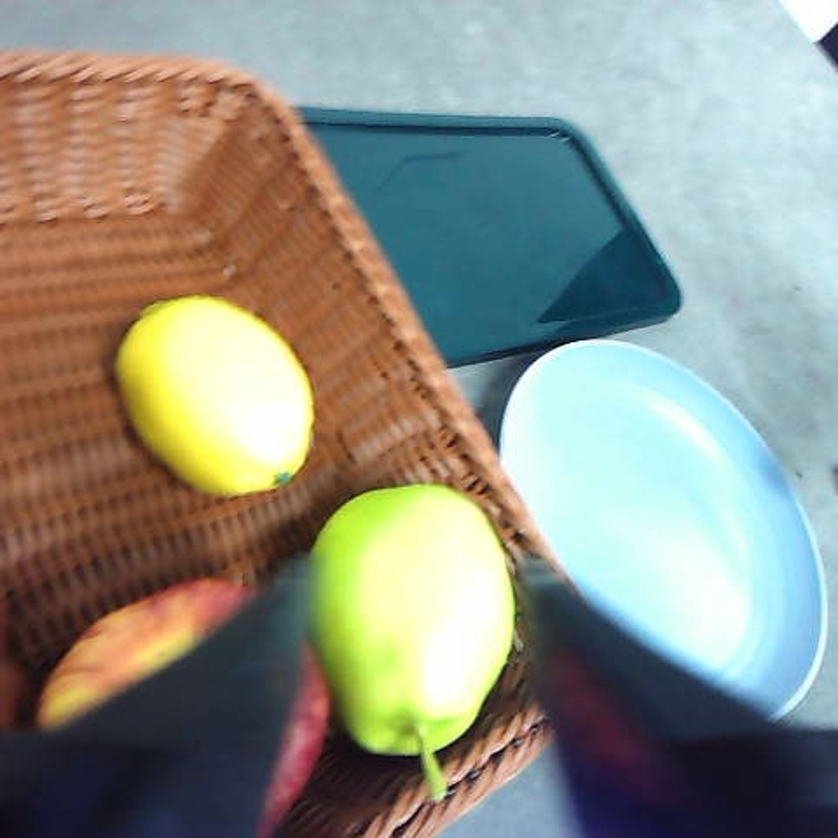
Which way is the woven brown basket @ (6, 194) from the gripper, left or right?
left
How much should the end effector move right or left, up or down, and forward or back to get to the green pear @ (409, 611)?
left 0.3 cm / down 6.6 cm / forward 8.8 cm
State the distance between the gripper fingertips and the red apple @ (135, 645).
9.8 cm
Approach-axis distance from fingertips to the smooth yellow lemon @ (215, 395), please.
13.1 cm
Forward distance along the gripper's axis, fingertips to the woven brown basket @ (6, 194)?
20.5 cm
